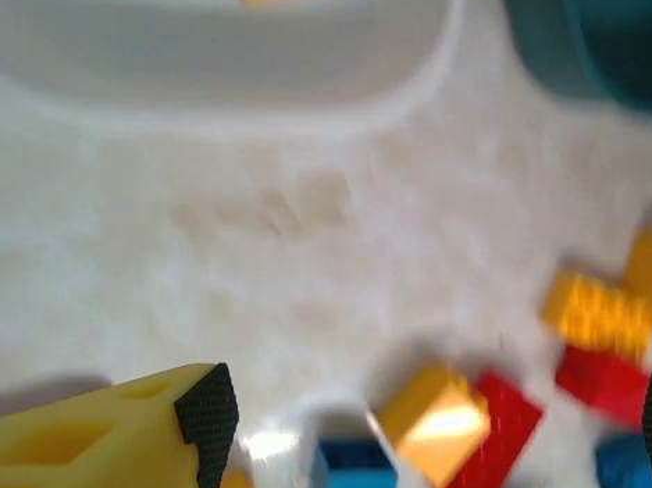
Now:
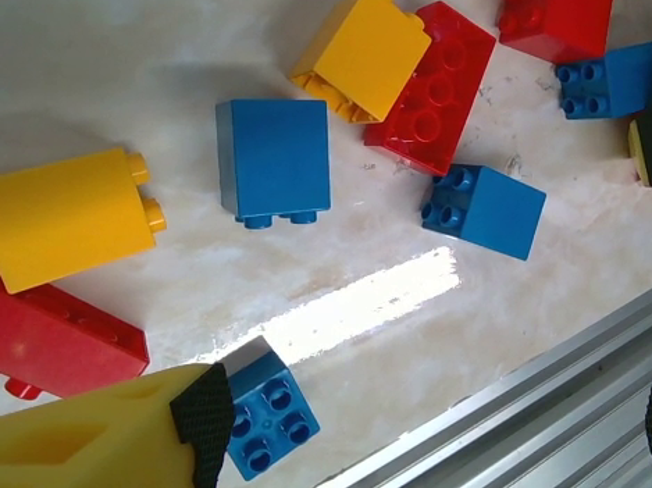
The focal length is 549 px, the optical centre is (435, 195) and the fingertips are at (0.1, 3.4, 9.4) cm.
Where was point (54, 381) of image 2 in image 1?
out of view
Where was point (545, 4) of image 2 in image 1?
[595, 387]
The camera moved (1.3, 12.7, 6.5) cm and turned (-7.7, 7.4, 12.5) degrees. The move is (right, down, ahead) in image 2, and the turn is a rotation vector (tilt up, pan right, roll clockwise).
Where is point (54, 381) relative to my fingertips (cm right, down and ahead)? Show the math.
Same point in image 1: out of view, so can't triangulate
Depth ≈ 15.5 cm
Right of the camera ≈ -10.9 cm
Down from the camera ≈ 5.3 cm
From the fingertips = (right, down, depth) - fingertips = (-10.9, 5.3, 15.5) - (0.1, 3.4, 9.4) = (-11.0, 1.9, 6.1) cm
Between the fingers? no
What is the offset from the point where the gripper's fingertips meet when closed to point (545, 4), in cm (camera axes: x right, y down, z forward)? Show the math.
Same point in image 1: (595, 387)
Lens distortion: small
With the camera's turn undone = (595, 387) rotated by (7.7, -7.4, -12.5) degrees = (544, 275)
Parallax in y = 275 - 4 = 271 px
Pixels from centre = 275 - 195 = 80 px
Depth = (focal length · move down - pixels from centre · move ahead) / parallax = (549 · 12.7 - 80 · 6.5) / 271 = (6972.3 - 520) / 271 = 6452.3 / 271 = 23.8 cm
Right of the camera = (x - centre x) · depth / focal length = (545 - 435) · 23.8 / 549 = 4.8 cm
Down from the camera = (y - centre y) · depth / focal length = (4 - 195) · 23.8 / 549 = -8.3 cm
From the fingertips = (right, down, depth) - fingertips = (4.8, -8.3, 23.8) - (0.1, 3.4, 9.4) = (4.7, -11.7, 14.4) cm
Between the fingers? no
